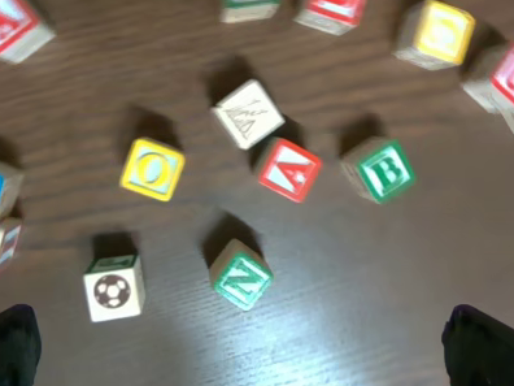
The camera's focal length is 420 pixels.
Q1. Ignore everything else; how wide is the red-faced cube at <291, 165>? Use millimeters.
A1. 34

